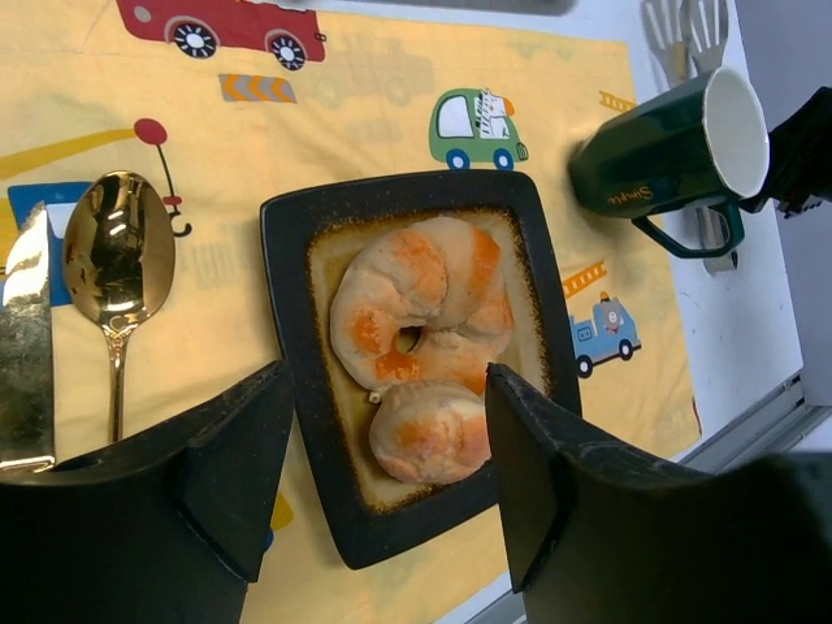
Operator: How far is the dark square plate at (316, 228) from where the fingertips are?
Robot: 5.1 in
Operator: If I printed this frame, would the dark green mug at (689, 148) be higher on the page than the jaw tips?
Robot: yes
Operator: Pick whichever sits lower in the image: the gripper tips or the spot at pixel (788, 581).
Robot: the spot at pixel (788, 581)
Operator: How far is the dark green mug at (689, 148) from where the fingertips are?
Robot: 10.6 in
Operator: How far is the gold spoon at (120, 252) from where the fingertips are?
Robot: 5.1 in
